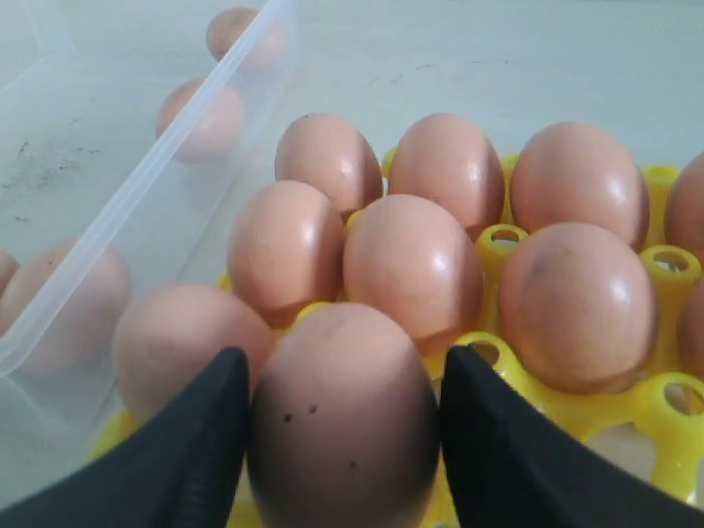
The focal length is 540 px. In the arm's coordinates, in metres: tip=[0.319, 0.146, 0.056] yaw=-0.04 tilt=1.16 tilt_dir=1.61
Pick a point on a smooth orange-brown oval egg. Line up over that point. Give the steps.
Smooth orange-brown oval egg: pixel (446, 164)
Where the gripper would land: (347, 384)
Gap right in the image: about 0.032 m
Gap up in the image: about 0.086 m
Image right, in the arm's axes = (cos(yaw), sin(yaw)) = (cos(-0.04), sin(-0.04)) = (0.999, -0.040)
Image up, in the arm's axes = (-sin(yaw), cos(yaw)) = (0.040, 0.999)
Move = gap right * image right + gap up * image up = 0.032 * (0.999, -0.040) + 0.086 * (0.040, 0.999) = (0.035, 0.085) m
New position = tip + move = (0.319, 0.146) + (0.035, 0.085) = (0.354, 0.231) m
Distance to move = sqrt(0.035^2 + 0.085^2) = 0.092 m
Lined up before the move (within 0.02 m)? 0.092 >= 0.02, so no
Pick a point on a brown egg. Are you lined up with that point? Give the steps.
Brown egg: pixel (345, 442)
Where the gripper would land: (347, 384)
Gap right in the image: about 0.002 m
Gap up in the image: about -0.019 m
Image right, in the arm's axes = (cos(yaw), sin(yaw)) = (cos(-0.04), sin(-0.04)) = (0.999, -0.040)
Image up, in the arm's axes = (-sin(yaw), cos(yaw)) = (0.040, 0.999)
Move = gap right * image right + gap up * image up = 0.002 * (0.999, -0.040) + (-0.019) * (0.040, 0.999) = (0.001, -0.019) m
New position = tip + move = (0.319, 0.146) + (0.001, -0.019) = (0.320, 0.127) m
Distance to move = sqrt(0.001^2 + (-0.019)^2) = 0.019 m
Lined up (within 0.02 m)? 0.019 < 0.02, so yes
